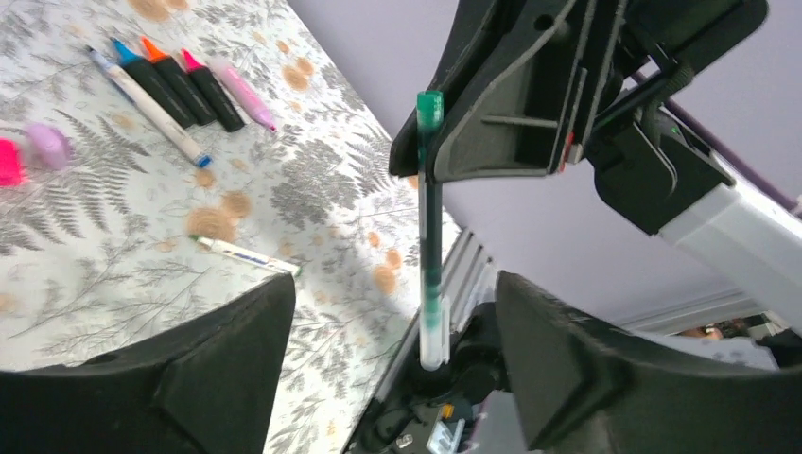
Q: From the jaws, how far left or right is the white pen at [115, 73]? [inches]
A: left 10.1
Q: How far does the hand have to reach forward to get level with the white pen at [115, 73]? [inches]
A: 10.2
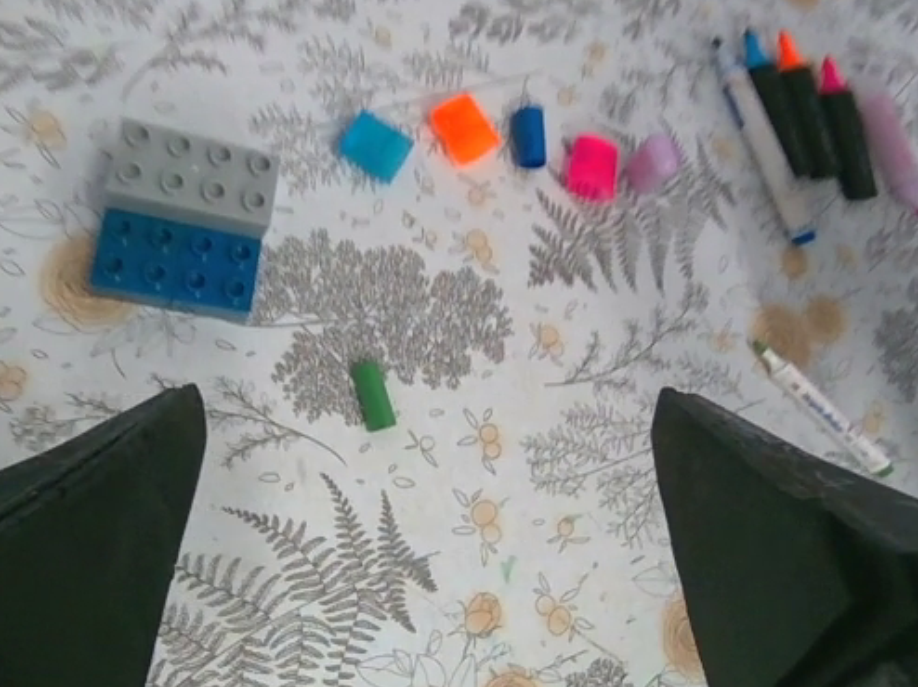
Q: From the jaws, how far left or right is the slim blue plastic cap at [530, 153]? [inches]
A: right 1.9
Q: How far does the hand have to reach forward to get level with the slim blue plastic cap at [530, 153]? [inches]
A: 9.7
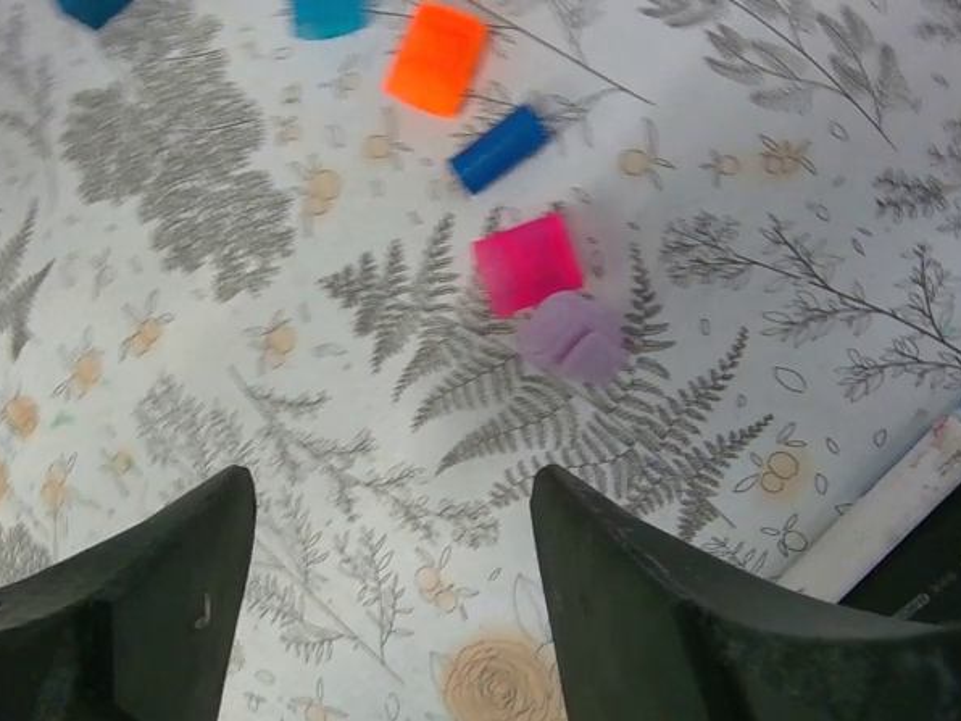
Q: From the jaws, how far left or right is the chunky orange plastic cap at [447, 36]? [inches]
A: right 0.7
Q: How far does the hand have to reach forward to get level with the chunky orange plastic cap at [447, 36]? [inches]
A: 6.1
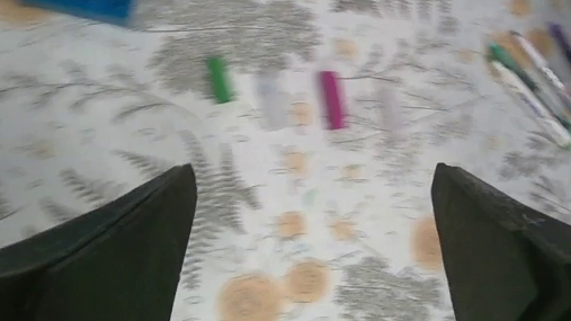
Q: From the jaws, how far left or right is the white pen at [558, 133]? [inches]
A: right 8.2
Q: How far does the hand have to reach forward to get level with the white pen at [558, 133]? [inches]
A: 6.9
